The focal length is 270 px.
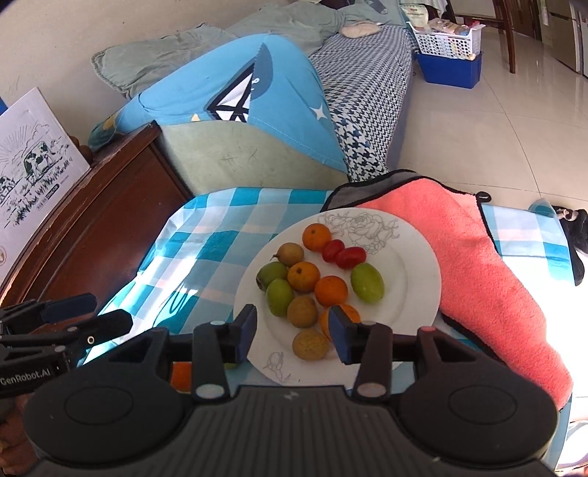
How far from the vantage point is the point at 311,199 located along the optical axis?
38.2 centimetres

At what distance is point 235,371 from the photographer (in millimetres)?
241

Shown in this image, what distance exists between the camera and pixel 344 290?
23.5 cm

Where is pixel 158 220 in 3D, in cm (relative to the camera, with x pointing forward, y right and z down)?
(46.4, -24.3, -4.9)

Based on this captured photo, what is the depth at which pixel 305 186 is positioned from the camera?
15.83 inches

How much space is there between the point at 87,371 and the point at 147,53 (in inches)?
34.16

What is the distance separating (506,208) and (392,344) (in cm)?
28.2

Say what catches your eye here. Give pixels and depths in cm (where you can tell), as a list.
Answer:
- brown fruit [302, 311]: 23.0 cm
- pink towel [478, 257]: 19.1 cm
- orange [353, 312]
- white plate [415, 264]: 23.2 cm

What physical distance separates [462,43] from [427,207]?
4.683 feet

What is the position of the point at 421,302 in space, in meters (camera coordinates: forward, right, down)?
(0.205, 0.109, 0.046)

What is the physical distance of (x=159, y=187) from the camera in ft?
1.507

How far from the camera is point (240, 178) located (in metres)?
0.448

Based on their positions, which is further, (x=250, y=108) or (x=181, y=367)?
(x=250, y=108)

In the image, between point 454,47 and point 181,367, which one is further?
point 454,47

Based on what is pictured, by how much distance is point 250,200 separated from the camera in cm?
43.1

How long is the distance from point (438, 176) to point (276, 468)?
0.923m

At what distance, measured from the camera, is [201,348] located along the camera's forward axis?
7.6cm

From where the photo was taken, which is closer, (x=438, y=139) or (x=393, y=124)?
(x=393, y=124)
